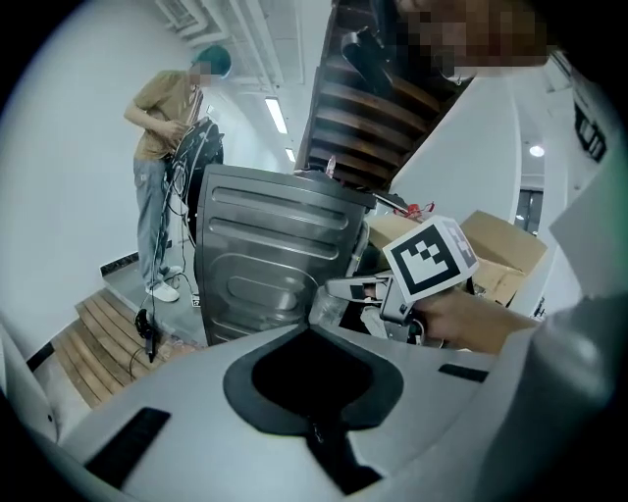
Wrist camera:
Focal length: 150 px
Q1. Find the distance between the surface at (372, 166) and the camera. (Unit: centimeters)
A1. The surface at (372, 166) sits about 191.4 cm away.

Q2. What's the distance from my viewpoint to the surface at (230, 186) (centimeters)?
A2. It's about 38.1 cm away.

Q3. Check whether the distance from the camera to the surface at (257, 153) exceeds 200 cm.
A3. yes

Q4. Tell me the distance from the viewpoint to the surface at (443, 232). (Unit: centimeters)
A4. The camera is 10.6 cm from the surface at (443, 232).

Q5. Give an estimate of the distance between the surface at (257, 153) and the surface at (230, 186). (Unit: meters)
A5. My estimate is 3.750 m.

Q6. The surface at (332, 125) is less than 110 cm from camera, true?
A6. no

